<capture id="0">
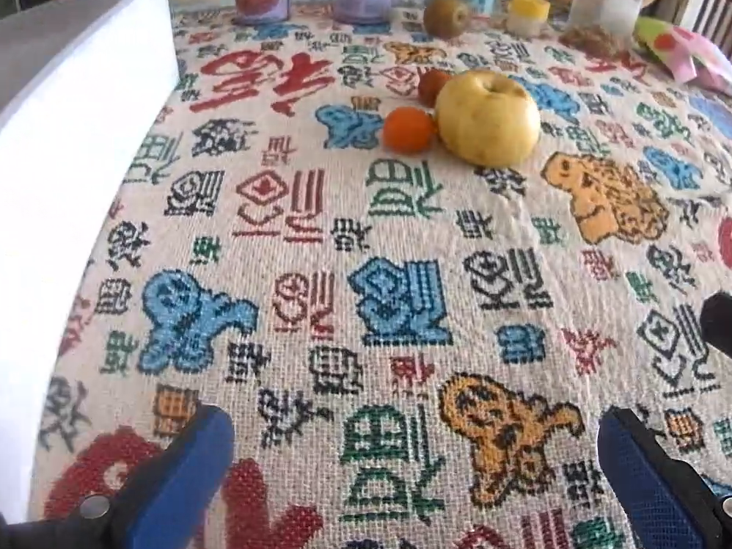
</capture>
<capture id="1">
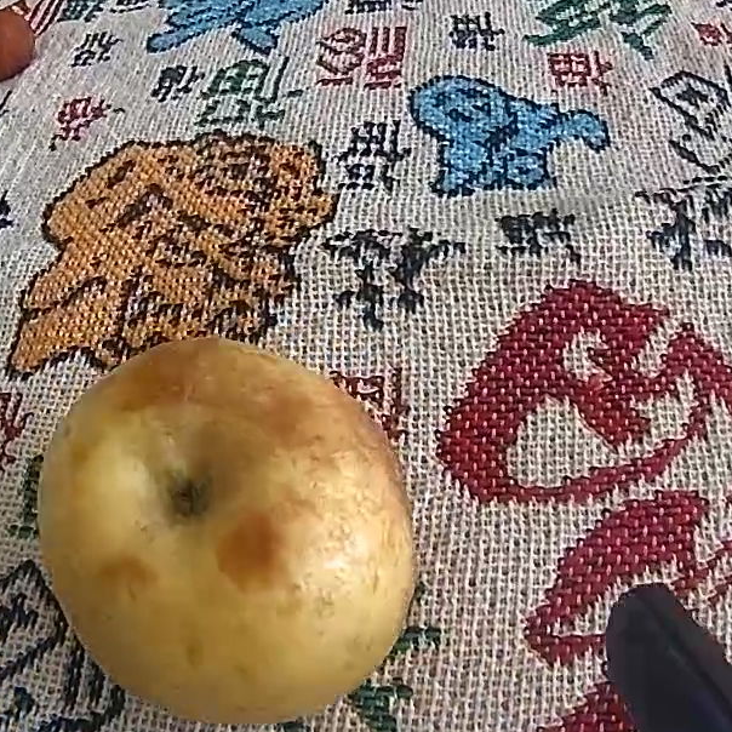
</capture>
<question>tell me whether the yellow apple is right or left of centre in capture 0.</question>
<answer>Right</answer>
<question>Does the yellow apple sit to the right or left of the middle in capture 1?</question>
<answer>Left</answer>
